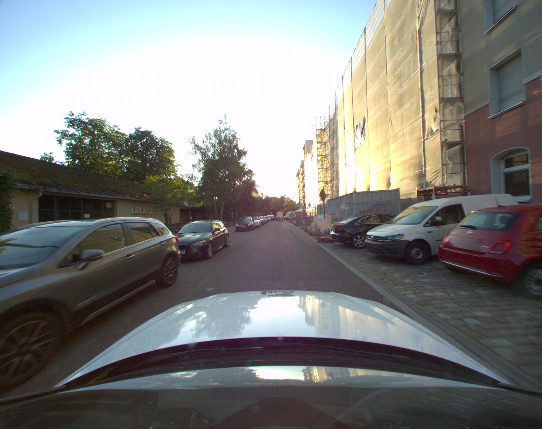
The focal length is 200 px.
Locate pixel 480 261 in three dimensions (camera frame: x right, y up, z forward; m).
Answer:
(3.69, -0.85, 3.63)

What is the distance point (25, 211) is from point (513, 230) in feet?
67.3

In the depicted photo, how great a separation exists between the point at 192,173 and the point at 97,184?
10168mm

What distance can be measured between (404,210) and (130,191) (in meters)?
25.3

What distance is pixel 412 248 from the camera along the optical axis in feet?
18.1

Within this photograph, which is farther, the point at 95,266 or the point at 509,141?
the point at 509,141

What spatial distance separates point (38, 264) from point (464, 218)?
23.3ft

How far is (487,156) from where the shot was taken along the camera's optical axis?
28.4ft

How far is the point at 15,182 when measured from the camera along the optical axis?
883cm

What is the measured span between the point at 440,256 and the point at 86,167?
40641mm

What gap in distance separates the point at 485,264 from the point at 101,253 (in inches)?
240

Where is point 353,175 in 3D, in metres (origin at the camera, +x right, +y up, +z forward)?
(7.72, 3.70, 20.01)

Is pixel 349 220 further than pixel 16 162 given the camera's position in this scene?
No

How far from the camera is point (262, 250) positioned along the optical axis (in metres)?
8.71

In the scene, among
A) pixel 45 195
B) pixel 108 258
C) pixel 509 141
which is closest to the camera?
pixel 108 258

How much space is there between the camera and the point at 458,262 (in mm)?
4043

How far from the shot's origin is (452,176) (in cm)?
1038

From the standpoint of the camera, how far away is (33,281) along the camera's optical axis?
2.08 m

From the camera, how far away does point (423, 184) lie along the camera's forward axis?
34.1ft

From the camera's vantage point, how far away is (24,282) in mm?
2022

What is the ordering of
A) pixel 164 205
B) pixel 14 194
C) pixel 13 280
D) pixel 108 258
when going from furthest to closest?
pixel 164 205 > pixel 14 194 > pixel 108 258 > pixel 13 280

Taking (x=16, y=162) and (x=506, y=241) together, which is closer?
(x=506, y=241)

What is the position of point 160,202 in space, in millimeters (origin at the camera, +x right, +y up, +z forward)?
(-13620, 1208, 24082)
